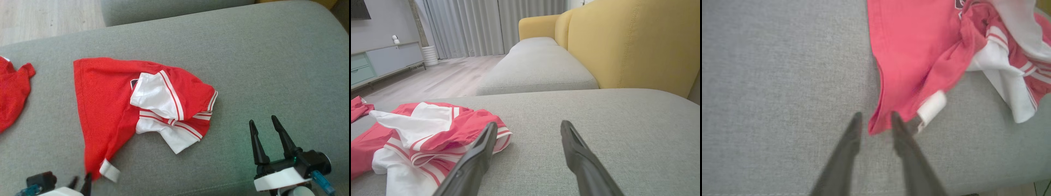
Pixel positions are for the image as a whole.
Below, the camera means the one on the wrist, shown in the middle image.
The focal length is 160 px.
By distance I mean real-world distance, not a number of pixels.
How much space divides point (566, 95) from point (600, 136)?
0.196m

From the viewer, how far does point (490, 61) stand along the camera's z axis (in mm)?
3184

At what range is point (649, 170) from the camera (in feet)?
0.647

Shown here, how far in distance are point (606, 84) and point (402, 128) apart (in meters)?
0.683

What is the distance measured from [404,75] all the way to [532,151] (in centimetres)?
323.4

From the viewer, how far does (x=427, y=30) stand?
143.16 inches

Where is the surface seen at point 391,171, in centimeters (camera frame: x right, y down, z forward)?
(-17.7, 9.6, 19.4)

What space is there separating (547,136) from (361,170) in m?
0.303

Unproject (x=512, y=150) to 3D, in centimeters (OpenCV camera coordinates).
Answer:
(-2.2, 8.5, 24.7)

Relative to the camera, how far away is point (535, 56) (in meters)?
1.104

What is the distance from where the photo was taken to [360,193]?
0.201 m

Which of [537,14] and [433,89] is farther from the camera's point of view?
[537,14]

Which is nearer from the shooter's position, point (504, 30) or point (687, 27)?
point (687, 27)

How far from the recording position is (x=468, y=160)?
0.247 ft

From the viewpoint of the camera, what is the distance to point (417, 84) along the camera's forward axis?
6.980ft

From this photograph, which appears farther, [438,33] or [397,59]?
[438,33]

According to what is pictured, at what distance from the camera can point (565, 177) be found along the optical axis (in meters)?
0.199
